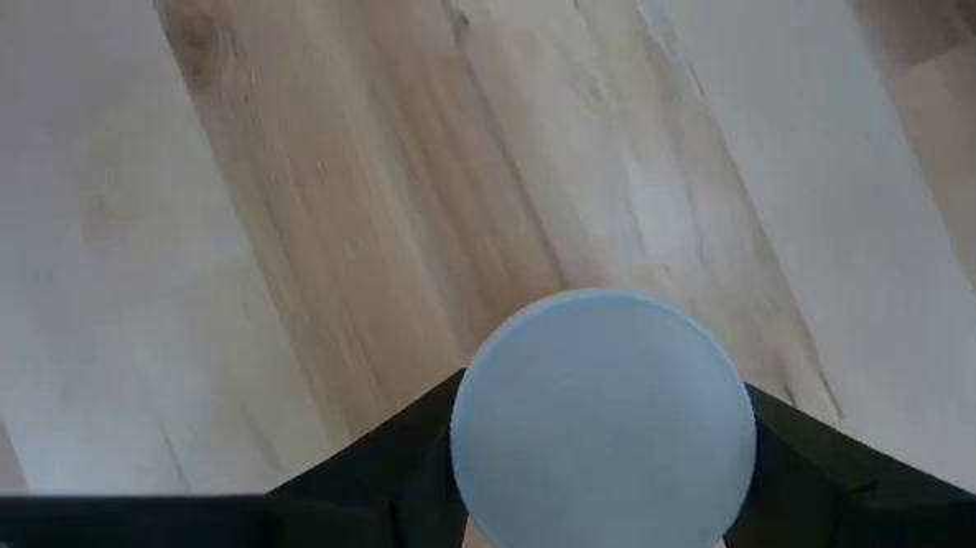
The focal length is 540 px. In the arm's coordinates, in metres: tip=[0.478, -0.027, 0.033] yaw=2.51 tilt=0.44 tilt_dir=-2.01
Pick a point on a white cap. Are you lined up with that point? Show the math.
White cap: at (601, 435)
Going straight down, the gripper lands at: (584, 391)
Gap right in the picture: about 0.002 m
Gap up in the picture: about -0.003 m
Picture right, in the arm's axes = (cos(yaw), sin(yaw)) = (cos(2.51), sin(2.51)) = (-0.807, 0.590)
Picture up, in the arm's axes = (-sin(yaw), cos(yaw)) = (-0.590, -0.807)
Move = gap right * picture right + gap up * picture up = 0.002 * (-0.807, 0.590) + (-0.003) * (-0.590, -0.807) = (0.000, 0.004) m
New position = tip + move = (0.478, -0.027) + (0.000, 0.004) = (0.478, -0.023) m
Length of the move = sqrt(0.000^2 + 0.004^2) = 0.004 m
Lined up (within 0.02 m)? 0.004 < 0.02, so yes
